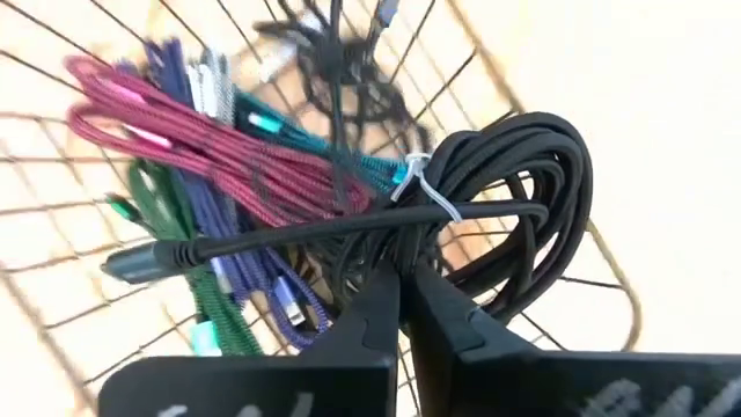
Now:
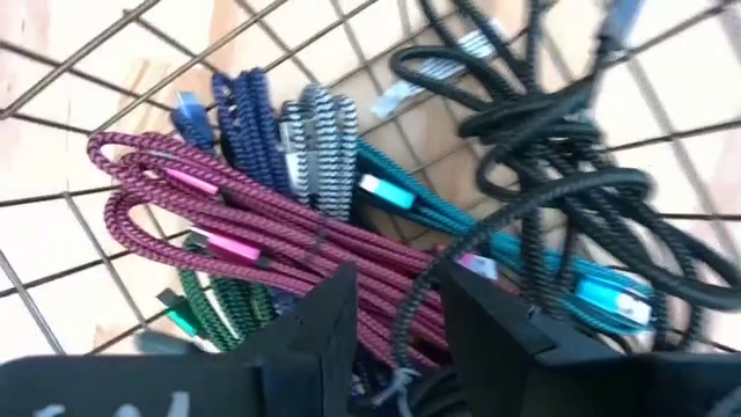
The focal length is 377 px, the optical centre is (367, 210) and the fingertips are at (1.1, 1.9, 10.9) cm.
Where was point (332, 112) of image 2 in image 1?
[220, 64]
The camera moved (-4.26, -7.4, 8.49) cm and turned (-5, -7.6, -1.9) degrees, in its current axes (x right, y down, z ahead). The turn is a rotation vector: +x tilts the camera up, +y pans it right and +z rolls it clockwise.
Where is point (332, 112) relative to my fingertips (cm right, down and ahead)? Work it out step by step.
In image 1: (220, 64)
Lens distortion: small
With the camera's turn undone = (220, 64) rotated by (5, 7.6, 1.9) degrees = (276, 28)
Shift in y = 28 - 112 = -84 px
Pixels from centre = 28 - 210 = -182 px
Depth = (focal length * move down - pixels from centre * move ahead) / shift = (377 * (-7.4) - (-182) * 8.49) / (-84) = (-2789.8 - (-1545.18)) / (-84) = -1244.62 / (-84) = 14.8 cm
Right of the camera = (x - centre x) * depth / focal length = (332 - 367) * 14.8 / 377 = -1.4 cm
Down from the camera = (y - centre y) * depth / focal length = (112 - 210) * 14.8 / 377 = -3.8 cm
From the fingertips = (right, down, depth) - fingertips = (-1.4, -3.8, 14.8) - (1.1, 1.9, 10.9) = (-2.5, -5.7, 3.9) cm
Would closing now pinch that exact spot? no
